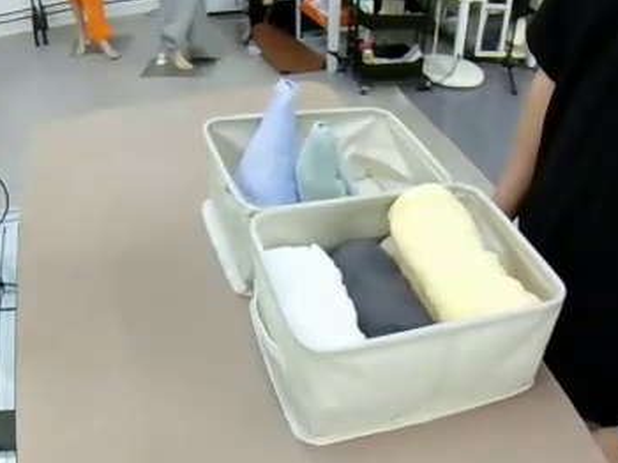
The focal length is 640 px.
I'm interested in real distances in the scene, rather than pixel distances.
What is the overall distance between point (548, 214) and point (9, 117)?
9.889 ft

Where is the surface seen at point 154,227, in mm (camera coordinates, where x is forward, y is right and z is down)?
(886, -216, -8)

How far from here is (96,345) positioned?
2.312ft

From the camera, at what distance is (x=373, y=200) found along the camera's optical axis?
73.4cm

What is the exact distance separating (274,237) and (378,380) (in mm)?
218

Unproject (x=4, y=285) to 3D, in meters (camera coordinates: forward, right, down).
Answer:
(0.982, -0.504, 0.080)

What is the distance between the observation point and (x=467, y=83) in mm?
3465

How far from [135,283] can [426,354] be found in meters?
0.399

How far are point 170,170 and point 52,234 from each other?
22.4 cm

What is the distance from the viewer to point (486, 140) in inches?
118.61

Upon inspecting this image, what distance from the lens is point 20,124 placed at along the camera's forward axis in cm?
300.5

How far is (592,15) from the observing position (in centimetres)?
62.3

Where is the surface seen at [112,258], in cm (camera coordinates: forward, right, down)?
(83.2, -26.2, 3.3)

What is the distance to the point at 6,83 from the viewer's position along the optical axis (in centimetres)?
342.7

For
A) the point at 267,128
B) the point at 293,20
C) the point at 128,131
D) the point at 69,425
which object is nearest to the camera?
the point at 69,425

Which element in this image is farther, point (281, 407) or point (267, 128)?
point (267, 128)

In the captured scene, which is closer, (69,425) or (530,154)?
(69,425)

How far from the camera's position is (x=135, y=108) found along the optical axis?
1180mm

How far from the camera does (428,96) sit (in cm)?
335.7

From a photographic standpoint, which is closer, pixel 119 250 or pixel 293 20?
pixel 119 250

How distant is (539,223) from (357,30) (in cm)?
277.1

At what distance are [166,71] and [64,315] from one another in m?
2.965

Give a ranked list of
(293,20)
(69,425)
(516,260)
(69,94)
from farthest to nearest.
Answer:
1. (293,20)
2. (69,94)
3. (516,260)
4. (69,425)
